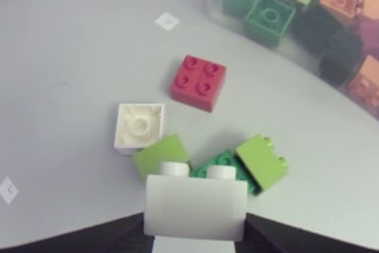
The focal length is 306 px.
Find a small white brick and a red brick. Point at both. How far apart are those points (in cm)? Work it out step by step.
Small white brick: at (139, 124), depth ≈ 20.6 cm
Red brick: at (198, 81), depth ≈ 21.4 cm
Offset across the image ≈ 5.1 cm
Depth offset = 21.4 - 20.6 = 0.8 cm
Distance = sqrt(offset across the image^2 + depth offset^2) = sqrt(5.1^2 + 0.8^2) = 5.2 cm
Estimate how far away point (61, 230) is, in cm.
20.2
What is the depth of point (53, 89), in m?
0.239
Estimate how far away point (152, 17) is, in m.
0.258
